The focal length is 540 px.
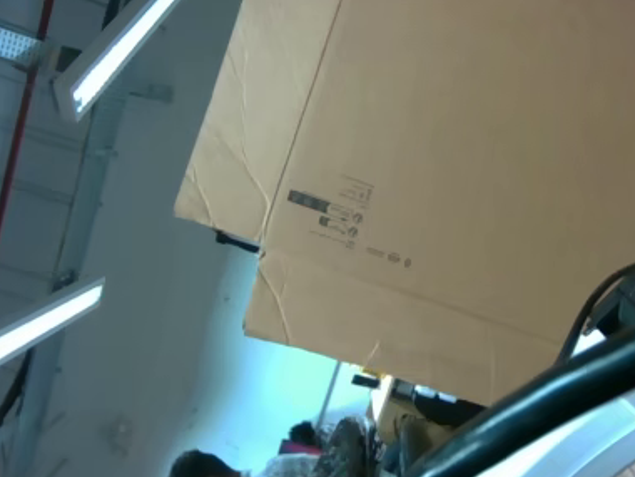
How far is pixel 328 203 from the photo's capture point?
0.862 metres

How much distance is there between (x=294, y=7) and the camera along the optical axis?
0.845 metres

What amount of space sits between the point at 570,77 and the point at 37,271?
317.8 cm

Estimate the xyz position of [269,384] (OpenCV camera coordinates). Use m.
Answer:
(-0.287, 0.916, 3.471)

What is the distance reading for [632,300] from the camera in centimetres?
28.9

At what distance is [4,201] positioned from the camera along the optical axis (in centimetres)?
314.7

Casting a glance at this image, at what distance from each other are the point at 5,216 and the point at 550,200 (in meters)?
3.179

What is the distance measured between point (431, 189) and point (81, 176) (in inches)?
109.24

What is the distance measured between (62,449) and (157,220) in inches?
61.51

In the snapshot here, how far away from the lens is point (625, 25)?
0.814 meters

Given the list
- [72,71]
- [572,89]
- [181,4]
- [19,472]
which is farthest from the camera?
[19,472]

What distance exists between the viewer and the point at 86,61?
254.6 cm

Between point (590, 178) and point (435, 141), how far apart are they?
0.268 metres

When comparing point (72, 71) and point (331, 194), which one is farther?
point (72, 71)

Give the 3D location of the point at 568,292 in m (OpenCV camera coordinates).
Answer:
(0.425, 0.090, 0.866)

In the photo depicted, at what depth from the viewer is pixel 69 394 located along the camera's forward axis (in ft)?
11.606

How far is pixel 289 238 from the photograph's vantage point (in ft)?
2.856

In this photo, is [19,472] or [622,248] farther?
[19,472]

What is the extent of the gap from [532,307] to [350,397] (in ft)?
8.965

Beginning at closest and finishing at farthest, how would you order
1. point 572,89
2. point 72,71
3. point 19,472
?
point 572,89 → point 72,71 → point 19,472

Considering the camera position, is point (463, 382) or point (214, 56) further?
point (214, 56)

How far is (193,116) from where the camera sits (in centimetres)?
332.8

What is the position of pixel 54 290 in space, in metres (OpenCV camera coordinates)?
(-1.457, 0.293, 3.262)
